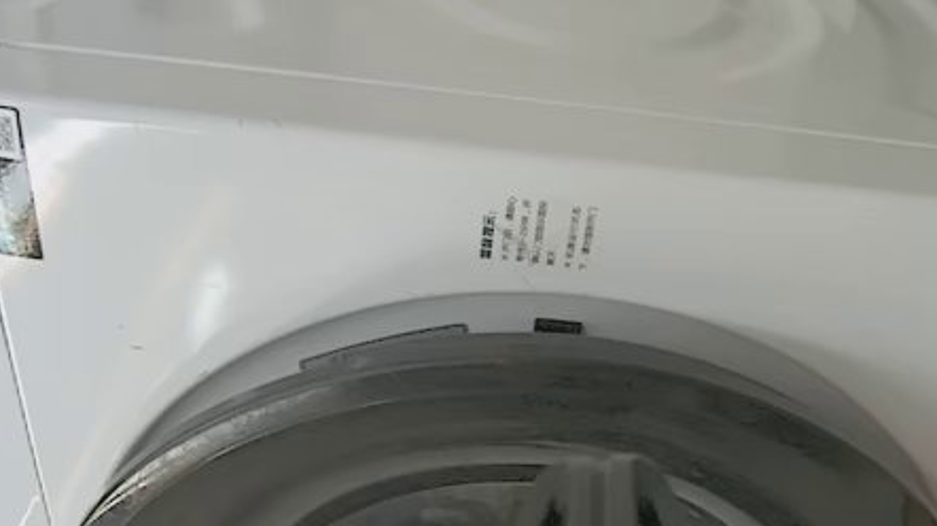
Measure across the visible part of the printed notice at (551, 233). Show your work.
True span ≈ 5.0 cm
Endpoints: (480, 227), (596, 237)
Span in the image = sqrt((596 - 480)^2 + (237 - 227)^2) = 116 px
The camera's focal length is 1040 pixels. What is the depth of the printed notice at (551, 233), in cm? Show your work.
Distance from the camera = focal length * true span / span in the image = 1040 * 5.0 / 116 = 44.8 cm
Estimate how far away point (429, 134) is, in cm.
42.8
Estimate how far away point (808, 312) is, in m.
0.468
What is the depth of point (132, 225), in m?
0.442
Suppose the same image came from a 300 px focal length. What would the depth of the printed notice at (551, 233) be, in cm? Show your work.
Distance from the camera = focal length * true span / span in the image = 300 * 5.0 / 116 = 12.9 cm
